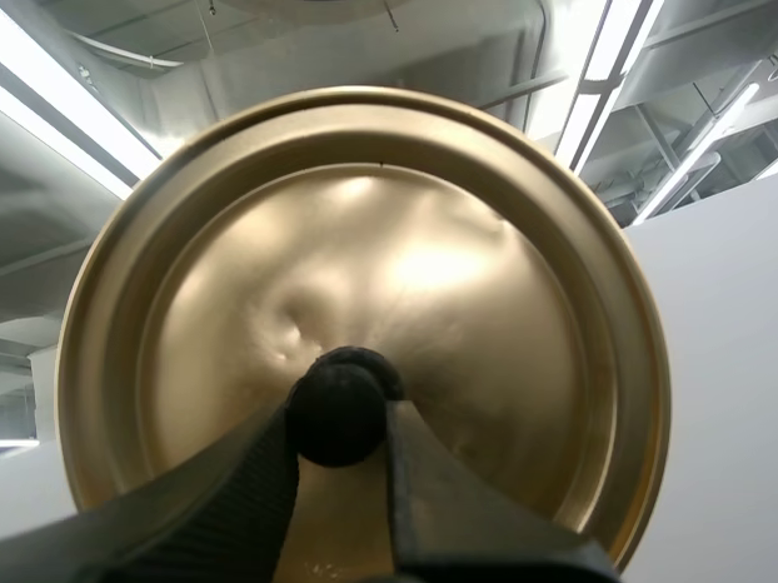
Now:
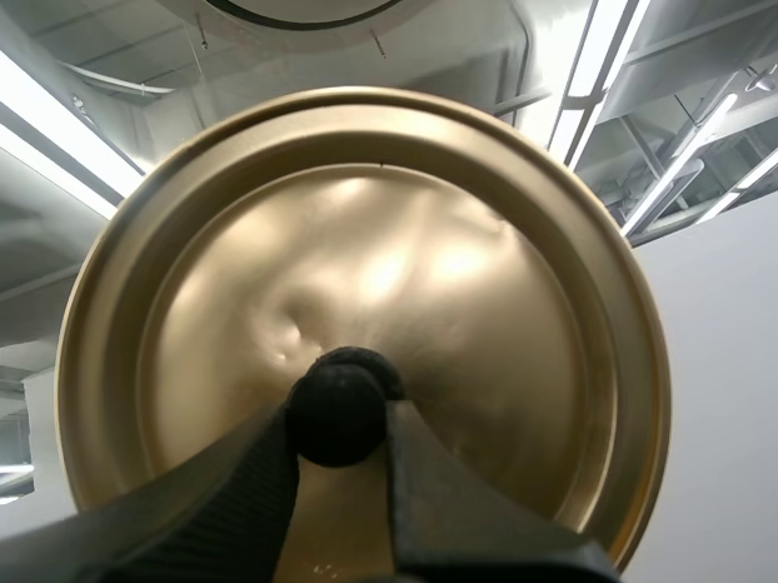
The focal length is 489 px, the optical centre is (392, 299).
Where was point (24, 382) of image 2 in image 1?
[30, 357]
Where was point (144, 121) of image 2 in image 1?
[152, 95]
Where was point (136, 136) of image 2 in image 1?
[143, 110]
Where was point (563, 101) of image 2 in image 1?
[579, 85]
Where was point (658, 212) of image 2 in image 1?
[671, 205]
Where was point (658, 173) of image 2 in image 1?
[673, 165]
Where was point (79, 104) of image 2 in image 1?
[85, 74]
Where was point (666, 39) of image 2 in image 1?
[689, 22]
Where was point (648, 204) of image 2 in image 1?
[661, 197]
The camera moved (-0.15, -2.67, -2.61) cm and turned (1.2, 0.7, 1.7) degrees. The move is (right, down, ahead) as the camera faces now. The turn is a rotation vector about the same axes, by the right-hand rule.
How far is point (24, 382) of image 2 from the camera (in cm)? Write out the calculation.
Same point in image 1: (30, 357)
Lens distortion: small
With the camera's turn undone = (30, 357) rotated by (-1.2, -0.7, -1.7) degrees = (22, 379)
Parallax in y = 379 - 382 = -3 px, too small to triangulate
Estimated depth ~ 396.3 cm
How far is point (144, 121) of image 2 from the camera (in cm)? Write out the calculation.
Same point in image 1: (152, 95)
Lens distortion: small
With the camera's turn undone = (152, 95) rotated by (-1.2, -0.7, -1.7) degrees = (141, 113)
Parallax in y = 113 - 121 = -8 px, too small to triangulate
Estimated depth ~ 209.8 cm
